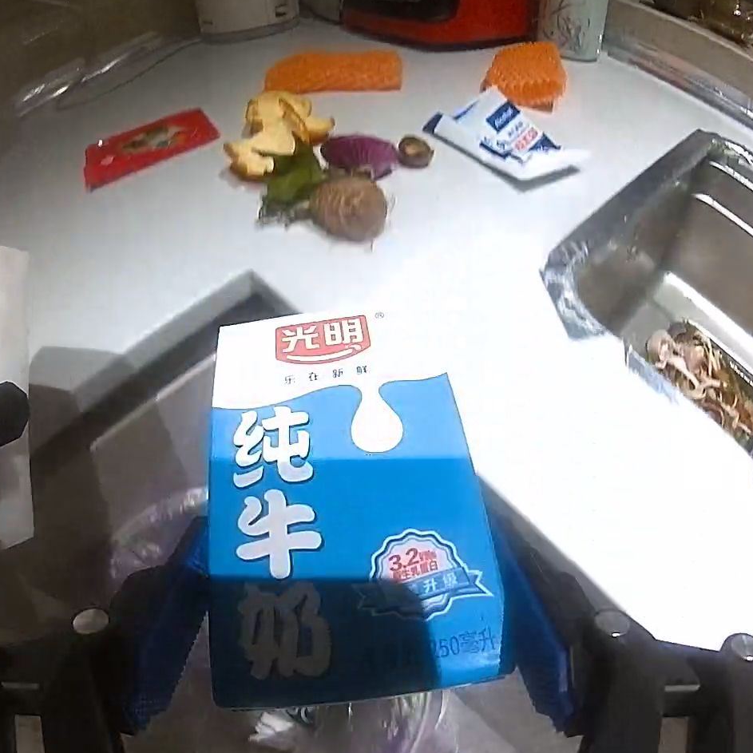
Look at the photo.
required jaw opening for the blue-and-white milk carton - 6 cm
